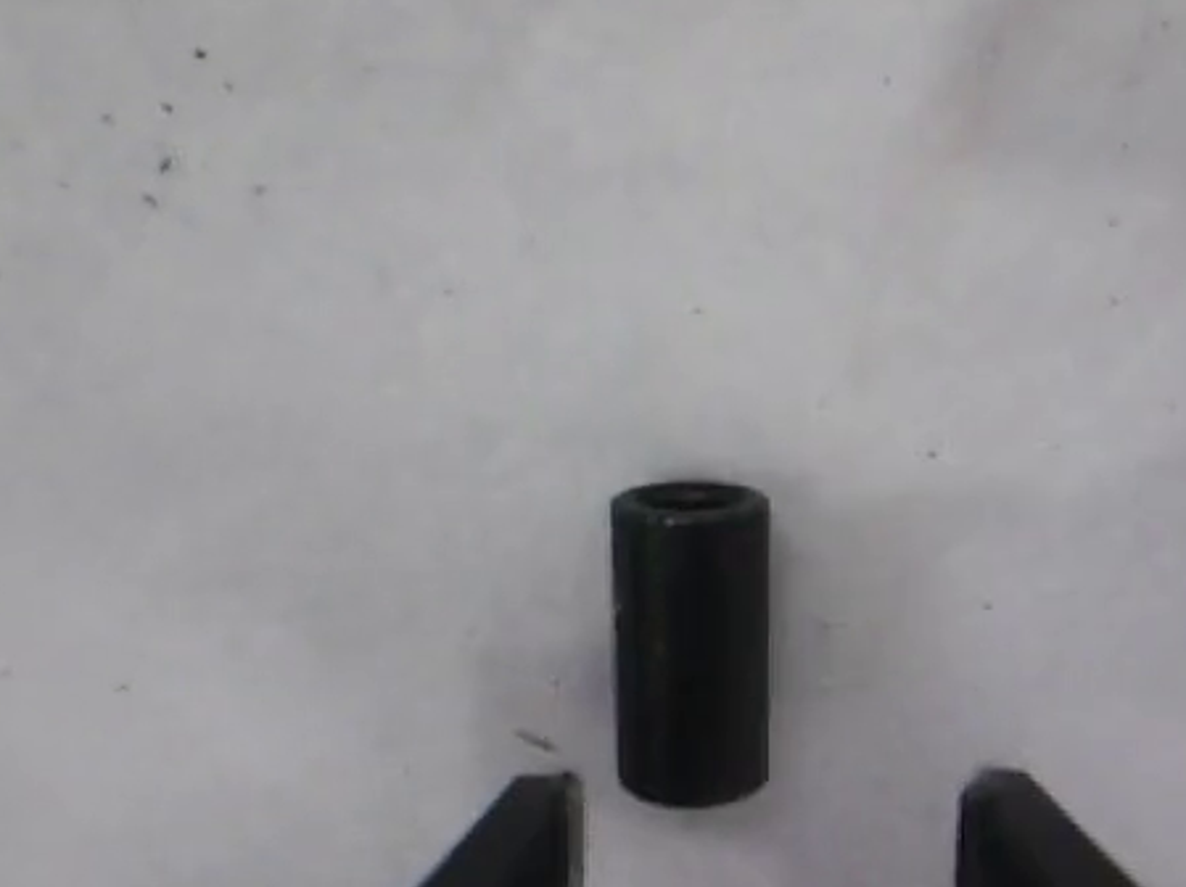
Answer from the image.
width of the short black sleeve at column 690, row 642? I need it in centimetres. Roughly is fine. Tell me briefly.
Best guess: 2 cm.
How long is the short black sleeve at column 690, row 642 please? I need it in centimetres. Roughly is fine. Tell me briefly.
4 cm or so.
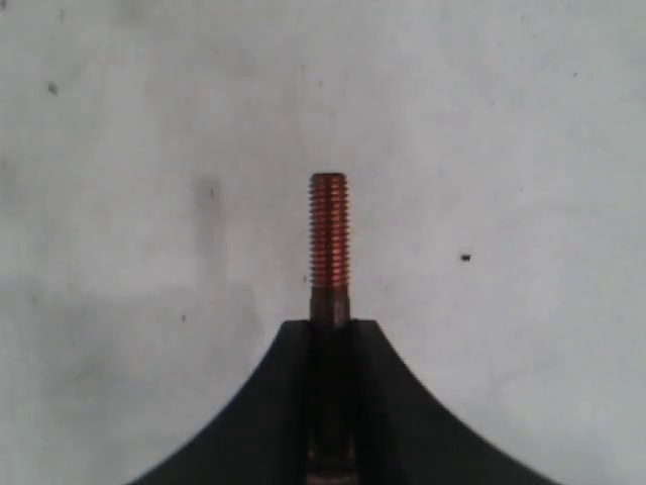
How long is the bolt at column 330, row 226 please? I need it in centimetres. Roughly is fine. Tell me briefly.
3 cm or so.
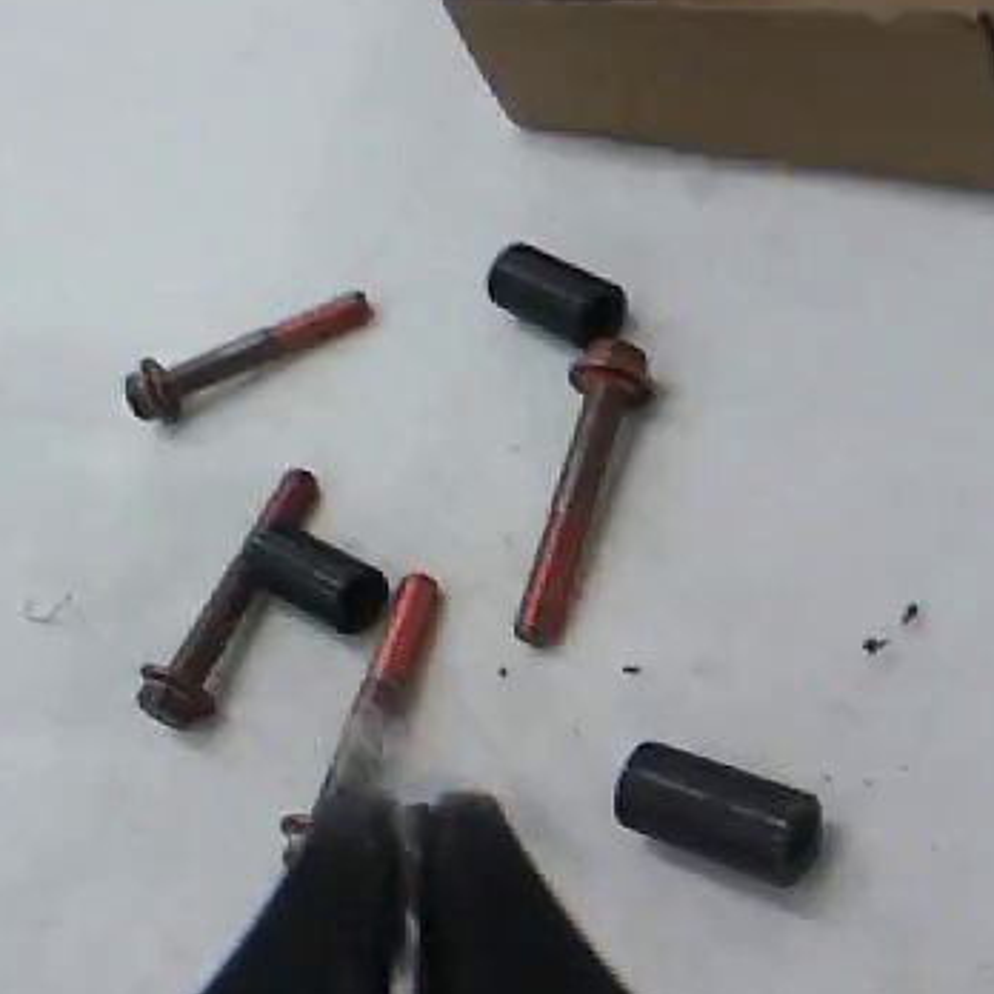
How long is the sleeve at column 718, row 815 please? I need it in centimetres. Roughly is fine. Tell me briefly.
4 cm or so.
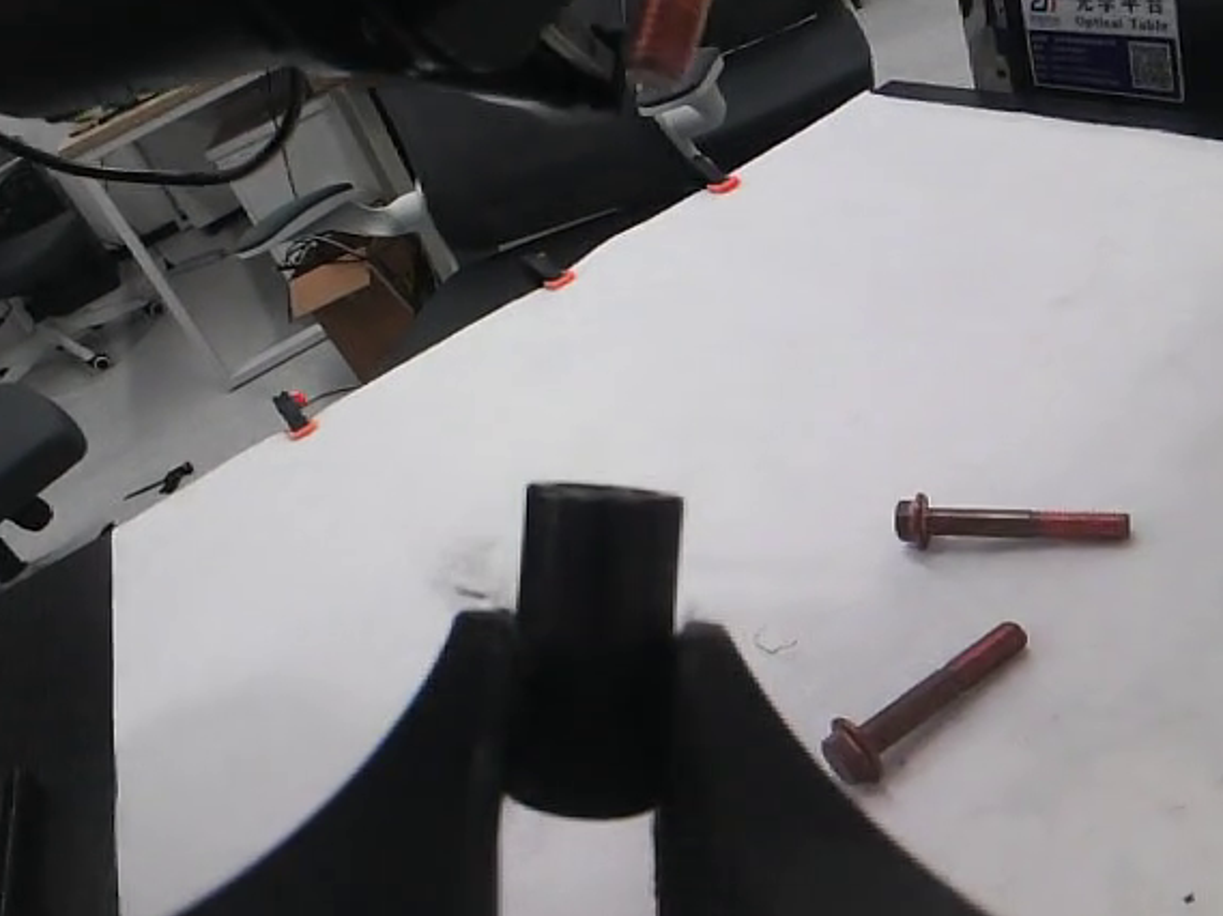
How long is the black sleeve at column 600, row 568 please? I need it in centimetres. Roughly is fine. Tell me briefly.
3 cm or so.
